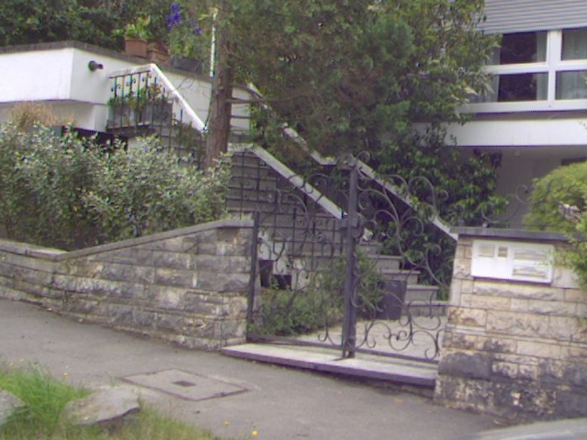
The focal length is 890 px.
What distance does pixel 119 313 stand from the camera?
28.6ft

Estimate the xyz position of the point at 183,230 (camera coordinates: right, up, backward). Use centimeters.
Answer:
(-104, -10, -892)

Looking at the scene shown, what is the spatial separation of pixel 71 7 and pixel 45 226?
10249 millimetres

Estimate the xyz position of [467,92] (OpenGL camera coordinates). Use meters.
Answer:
(2.21, 1.56, -11.07)

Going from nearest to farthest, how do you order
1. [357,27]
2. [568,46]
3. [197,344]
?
[197,344], [357,27], [568,46]

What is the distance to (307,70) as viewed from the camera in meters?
9.24

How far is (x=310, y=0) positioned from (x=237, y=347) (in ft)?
11.1

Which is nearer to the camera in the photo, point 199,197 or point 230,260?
point 230,260

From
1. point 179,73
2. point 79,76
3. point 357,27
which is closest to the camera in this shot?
point 357,27

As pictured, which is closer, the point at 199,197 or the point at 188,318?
the point at 188,318

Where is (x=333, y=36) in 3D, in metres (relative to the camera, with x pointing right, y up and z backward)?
(0.43, 1.80, -9.10)

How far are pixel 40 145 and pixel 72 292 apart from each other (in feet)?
7.14

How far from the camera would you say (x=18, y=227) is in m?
10.8

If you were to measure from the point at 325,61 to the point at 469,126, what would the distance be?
13.2 ft

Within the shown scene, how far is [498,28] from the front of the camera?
493 inches

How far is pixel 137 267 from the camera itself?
28.4 ft

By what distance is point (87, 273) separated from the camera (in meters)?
9.12

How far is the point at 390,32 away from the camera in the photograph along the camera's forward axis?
9.70 metres

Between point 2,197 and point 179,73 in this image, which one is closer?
point 2,197

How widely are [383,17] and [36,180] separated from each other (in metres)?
4.46

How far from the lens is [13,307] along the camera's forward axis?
9364 millimetres

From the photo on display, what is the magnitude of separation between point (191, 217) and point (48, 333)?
1.69 m

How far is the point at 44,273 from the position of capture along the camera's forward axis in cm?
952
